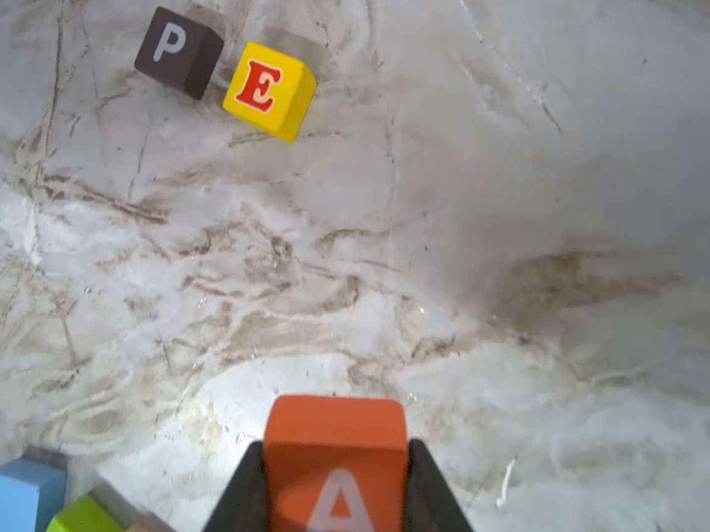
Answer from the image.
How wide is the dark block located at x=182, y=45 where the fingers would close on it? Tell me briefly.
Answer: Maybe 0.033 meters.
In three-dimensional space, how far apart are the dark block located at x=182, y=45 and the blue block located at x=25, y=500? Tell me briefly.
Answer: Straight line: 0.208 meters.
